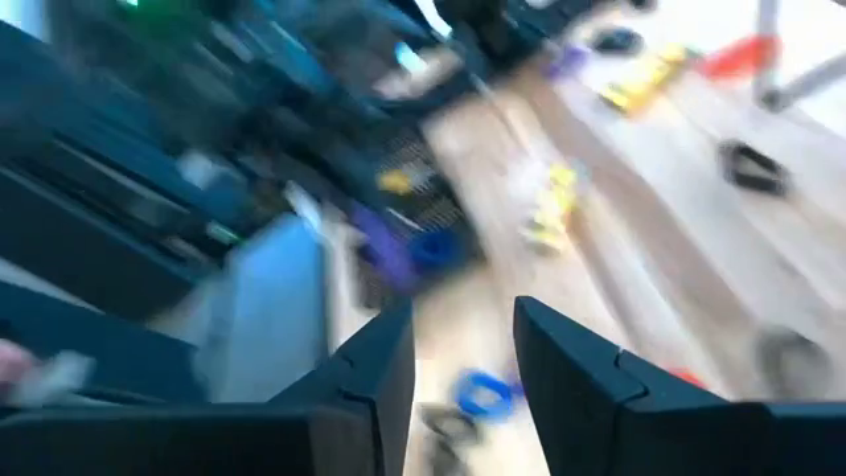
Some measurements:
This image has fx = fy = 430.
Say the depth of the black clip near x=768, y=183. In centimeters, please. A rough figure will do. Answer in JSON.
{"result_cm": 35}

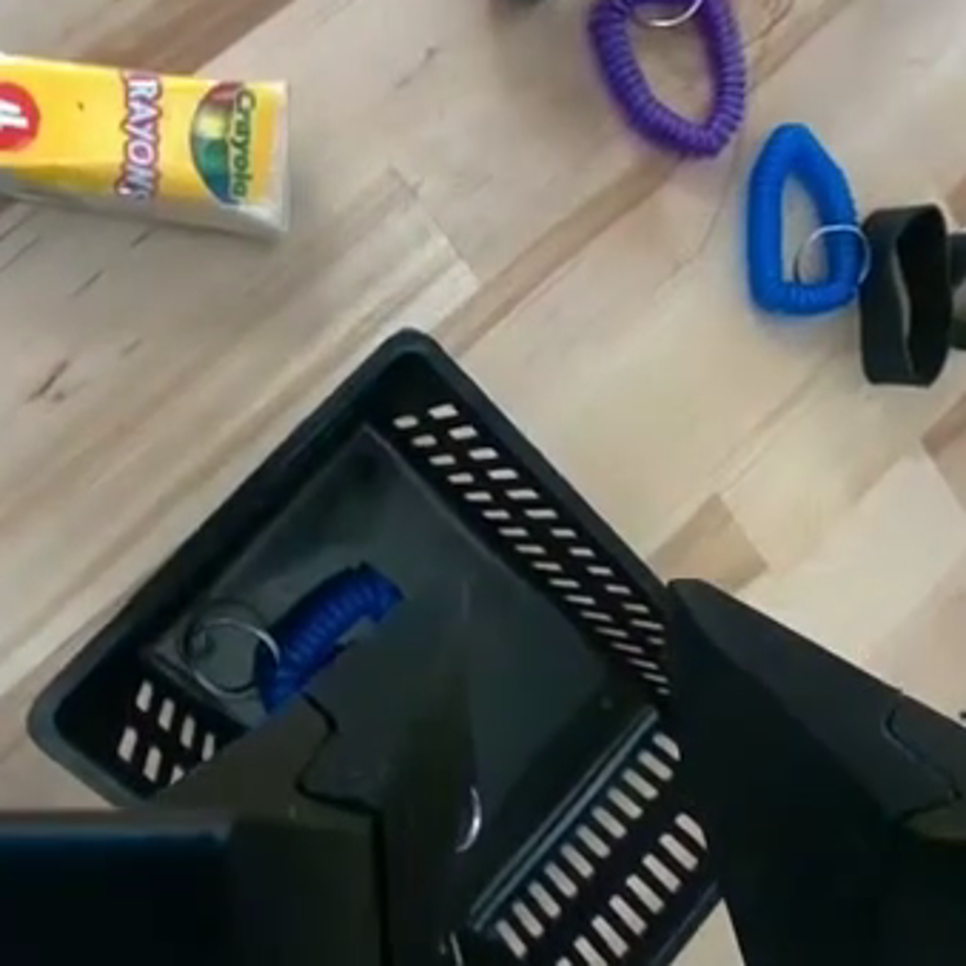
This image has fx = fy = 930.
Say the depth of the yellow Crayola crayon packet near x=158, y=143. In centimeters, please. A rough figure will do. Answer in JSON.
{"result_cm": 21}

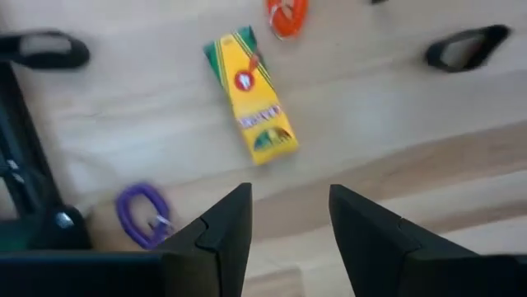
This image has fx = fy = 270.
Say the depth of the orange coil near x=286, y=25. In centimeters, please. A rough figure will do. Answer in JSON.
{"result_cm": 20}

